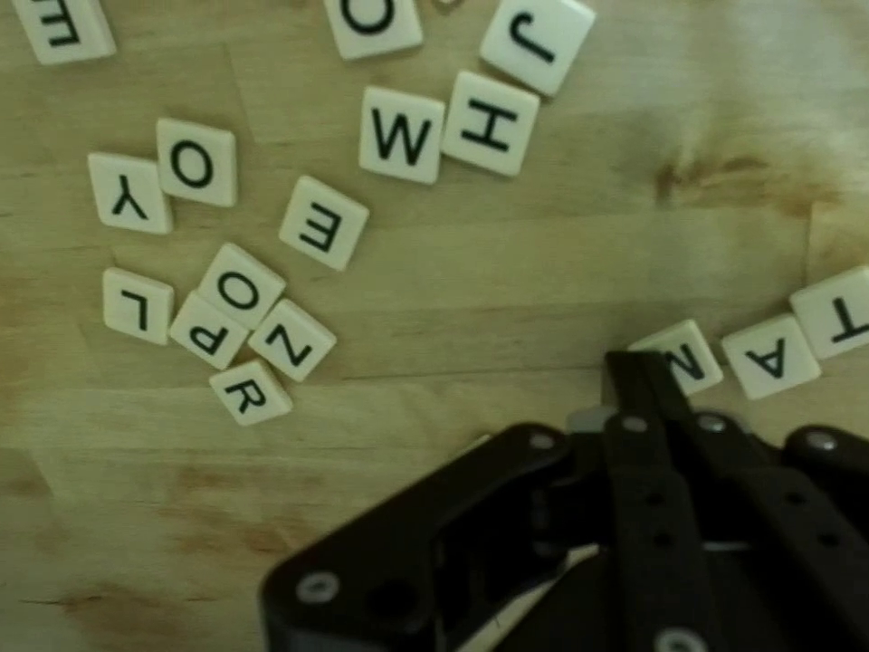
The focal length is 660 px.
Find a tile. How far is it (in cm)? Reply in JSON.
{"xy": [769, 354], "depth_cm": 16.6}
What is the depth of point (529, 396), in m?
0.186
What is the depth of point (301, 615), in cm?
8.1
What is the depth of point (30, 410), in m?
0.219
